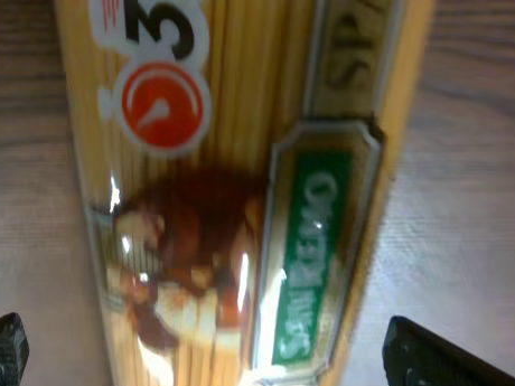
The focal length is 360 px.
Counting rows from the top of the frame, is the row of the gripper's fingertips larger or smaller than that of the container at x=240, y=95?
larger
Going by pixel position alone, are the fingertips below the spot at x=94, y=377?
no
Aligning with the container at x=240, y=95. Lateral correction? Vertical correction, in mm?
right: 7 millimetres, up: 60 millimetres
